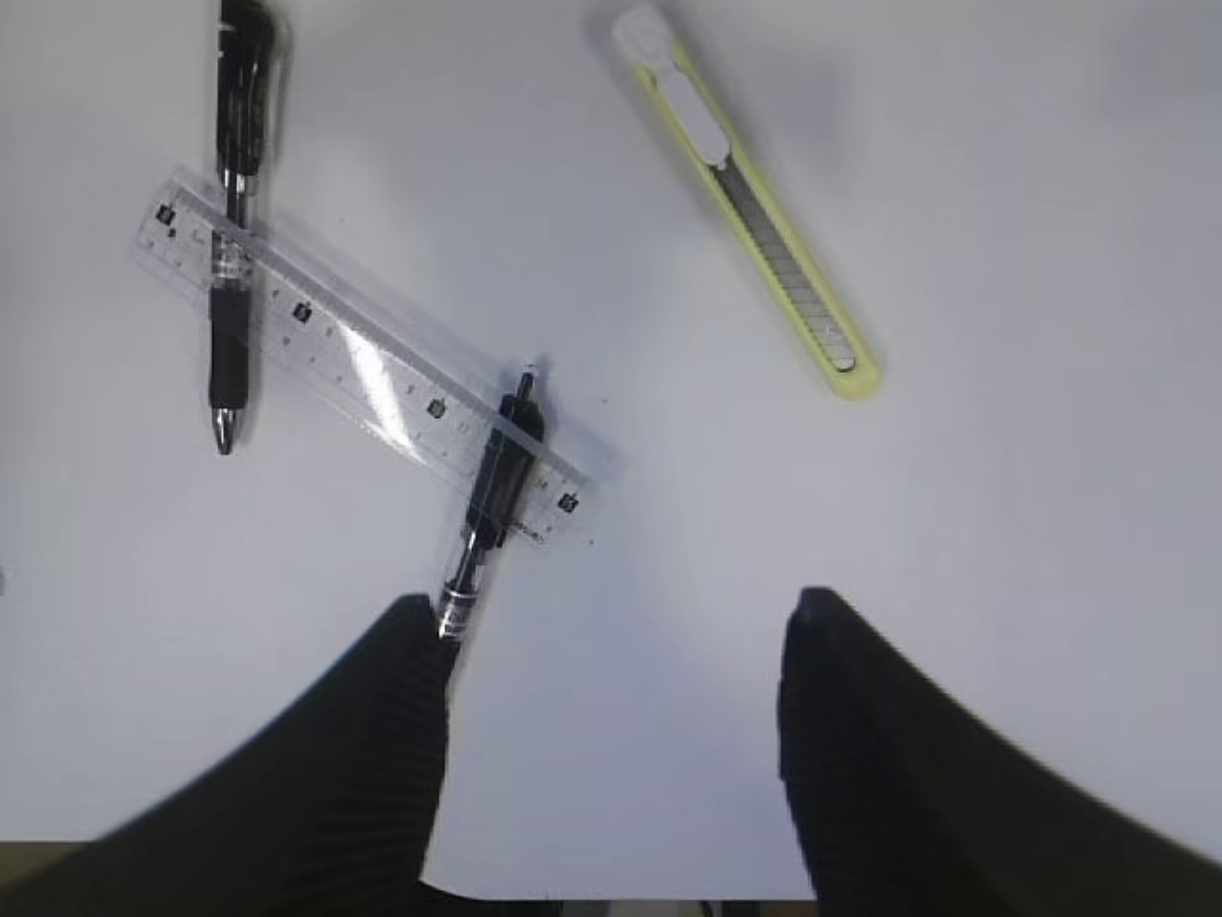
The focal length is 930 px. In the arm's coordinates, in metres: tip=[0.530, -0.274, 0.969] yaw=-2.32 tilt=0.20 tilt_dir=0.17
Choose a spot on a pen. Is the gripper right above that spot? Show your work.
Pen: at (243, 56)
Going straight down, the gripper lands at: (683, 335)
Error right in the image ≈ -0.129 m
Error up in the image ≈ 0.079 m
Image right, in the arm's axes = (cos(yaw), sin(yaw)) = (cos(-2.32), sin(-2.32)) = (-0.681, -0.732)
Image up, in the arm's axes = (-sin(yaw), cos(yaw)) = (0.732, -0.681)
Move = error right · image right + error up · image up = -0.129 · (-0.681, -0.732) + 0.079 · (0.732, -0.681) = (0.146, 0.041) m
New position = tip + move = (0.530, -0.274) + (0.146, 0.041) = (0.676, -0.233) m
Length of the move = √(0.146² + 0.041²) = 0.152 m
Lined up (within 0.02 m)? 0.152 ≥ 0.02, so no
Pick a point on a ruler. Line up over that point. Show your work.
Ruler: at (308, 323)
Going straight down, the gripper lands at: (683, 335)
Error right in the image ≈ -0.115 m
Error up in the image ≈ 0.003 m
Image right, in the arm's axes = (cos(yaw), sin(yaw)) = (cos(-2.32), sin(-2.32)) = (-0.681, -0.732)
Image up, in the arm's axes = (-sin(yaw), cos(yaw)) = (0.732, -0.681)
Move = error right · image right + error up · image up = -0.115 · (-0.681, -0.732) + 0.003 · (0.732, -0.681) = (0.081, 0.082) m
New position = tip + move = (0.530, -0.274) + (0.081, 0.082) = (0.611, -0.192) m
Length of the move = √(0.081² + 0.082²) = 0.115 m
Lined up already (within 0.02 m)? 0.115 ≥ 0.02, so no
